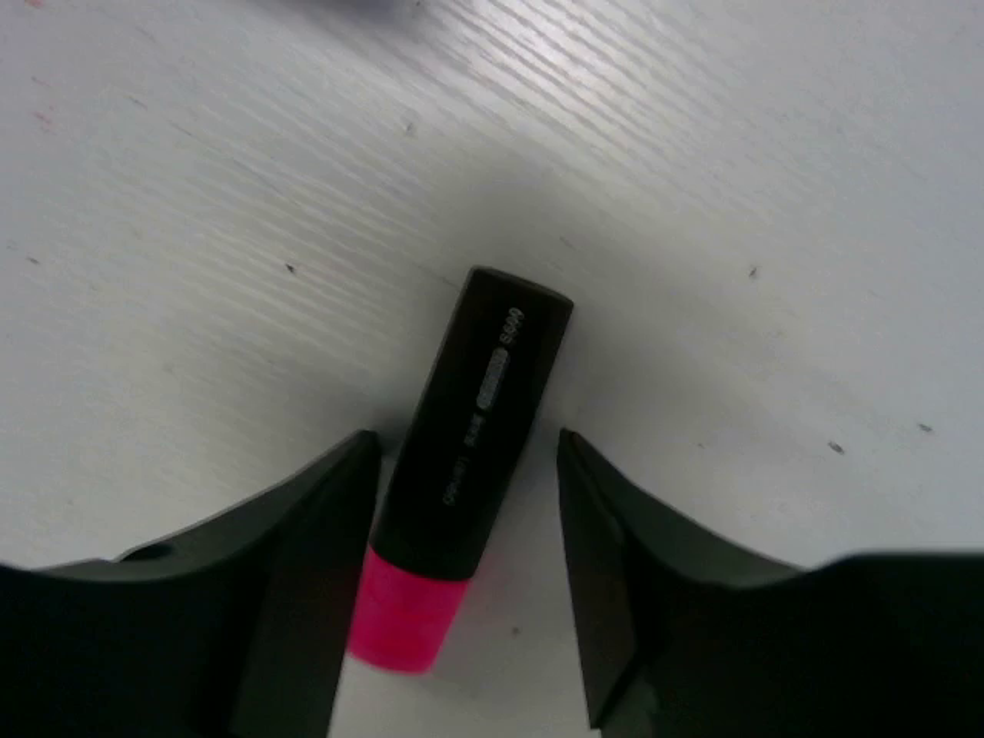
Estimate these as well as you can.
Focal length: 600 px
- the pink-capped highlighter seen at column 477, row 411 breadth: 0.026 m
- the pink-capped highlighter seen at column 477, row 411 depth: 0.133 m
